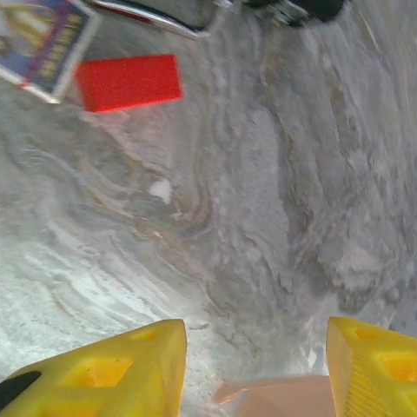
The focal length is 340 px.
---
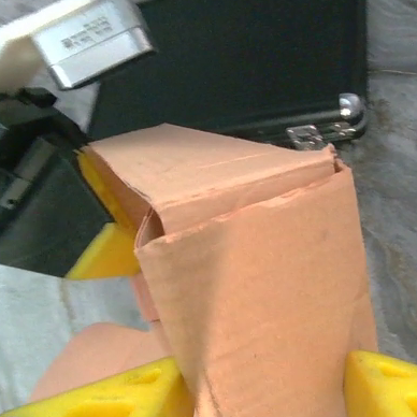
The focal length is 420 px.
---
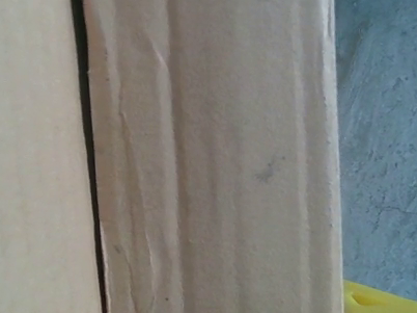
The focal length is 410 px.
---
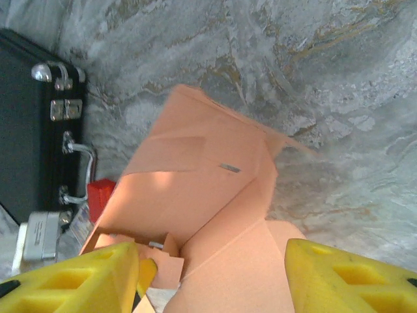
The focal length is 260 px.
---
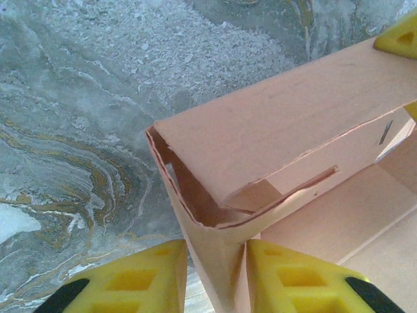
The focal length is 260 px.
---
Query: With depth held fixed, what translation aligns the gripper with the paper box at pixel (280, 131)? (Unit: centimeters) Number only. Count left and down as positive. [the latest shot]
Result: [-1.8, -4.7]
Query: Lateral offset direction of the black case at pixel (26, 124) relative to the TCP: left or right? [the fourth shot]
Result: left
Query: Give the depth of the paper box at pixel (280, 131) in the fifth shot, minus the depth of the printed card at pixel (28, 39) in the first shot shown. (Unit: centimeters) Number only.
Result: -11.1
